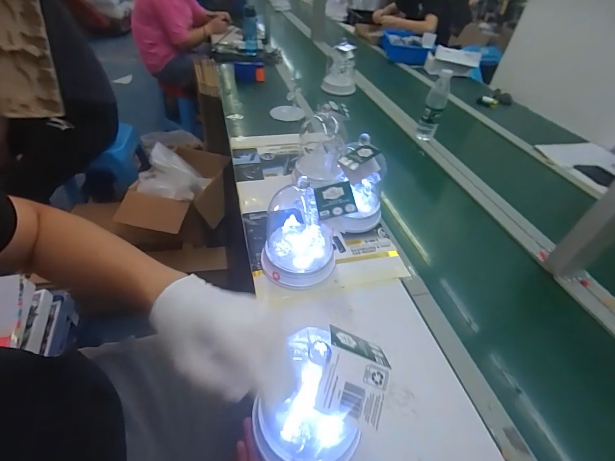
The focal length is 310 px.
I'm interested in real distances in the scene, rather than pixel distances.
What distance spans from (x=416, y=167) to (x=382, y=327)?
80.2 cm

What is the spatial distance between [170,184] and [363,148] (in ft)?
2.928

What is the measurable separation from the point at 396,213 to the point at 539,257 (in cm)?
57.5

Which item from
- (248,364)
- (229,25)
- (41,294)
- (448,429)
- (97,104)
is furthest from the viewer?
(229,25)

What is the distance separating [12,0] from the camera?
870 mm

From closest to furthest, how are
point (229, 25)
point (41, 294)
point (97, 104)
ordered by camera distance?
point (41, 294) < point (97, 104) < point (229, 25)

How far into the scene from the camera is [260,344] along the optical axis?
0.854ft

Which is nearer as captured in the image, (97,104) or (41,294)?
(41,294)

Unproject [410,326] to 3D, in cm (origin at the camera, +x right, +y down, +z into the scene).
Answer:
(19.3, 17.9, 57.1)

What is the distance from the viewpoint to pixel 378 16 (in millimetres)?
2138

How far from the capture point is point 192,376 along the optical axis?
0.831 ft

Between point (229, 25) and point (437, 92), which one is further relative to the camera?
point (229, 25)

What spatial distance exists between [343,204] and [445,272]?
83.3cm

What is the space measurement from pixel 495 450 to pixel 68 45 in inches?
65.54

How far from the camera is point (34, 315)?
2.924 ft

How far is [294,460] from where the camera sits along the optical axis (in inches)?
14.88

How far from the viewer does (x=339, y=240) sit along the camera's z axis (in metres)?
0.714

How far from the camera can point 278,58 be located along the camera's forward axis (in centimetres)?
164.0

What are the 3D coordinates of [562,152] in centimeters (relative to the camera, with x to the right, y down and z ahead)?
(95.8, -29.3, 114.8)

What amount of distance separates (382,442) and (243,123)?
1076 millimetres

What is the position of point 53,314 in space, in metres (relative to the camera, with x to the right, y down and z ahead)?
(-0.812, 0.268, 0.979)

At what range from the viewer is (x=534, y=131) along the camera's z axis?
1.455m

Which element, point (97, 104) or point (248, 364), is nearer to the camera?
point (248, 364)
